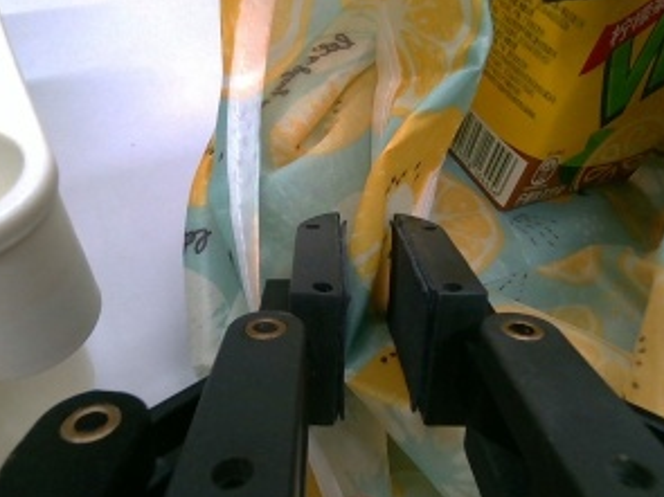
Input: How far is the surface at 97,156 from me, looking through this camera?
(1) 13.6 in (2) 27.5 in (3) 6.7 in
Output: (3)
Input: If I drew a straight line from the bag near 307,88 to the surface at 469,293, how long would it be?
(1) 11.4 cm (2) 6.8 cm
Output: (2)
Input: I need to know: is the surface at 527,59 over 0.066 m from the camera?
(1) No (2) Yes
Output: (2)
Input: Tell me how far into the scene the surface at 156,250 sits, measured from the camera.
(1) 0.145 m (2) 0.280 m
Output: (1)
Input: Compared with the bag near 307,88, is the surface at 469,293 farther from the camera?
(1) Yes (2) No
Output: (2)
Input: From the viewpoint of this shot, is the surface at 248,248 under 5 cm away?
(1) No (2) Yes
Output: (1)
